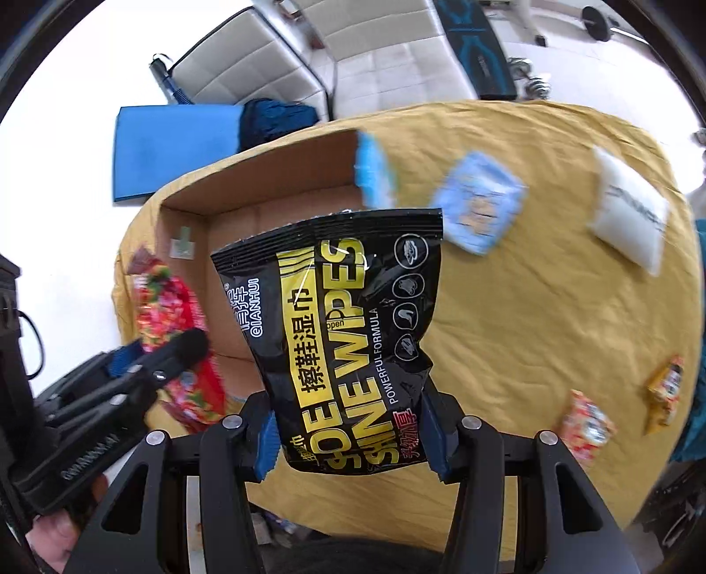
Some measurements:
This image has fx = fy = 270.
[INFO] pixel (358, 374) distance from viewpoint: 0.088 m
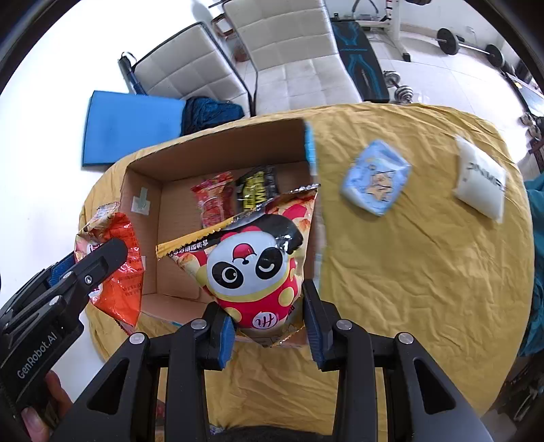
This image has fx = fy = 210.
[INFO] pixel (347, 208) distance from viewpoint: 0.287 m
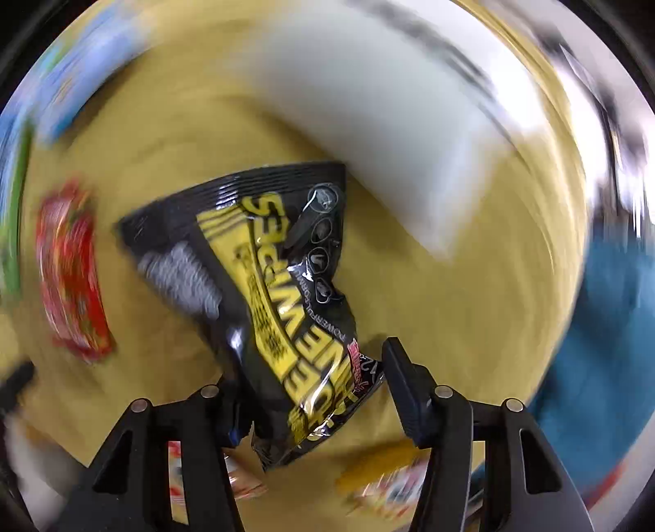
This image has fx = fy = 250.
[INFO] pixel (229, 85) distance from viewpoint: 0.082 m
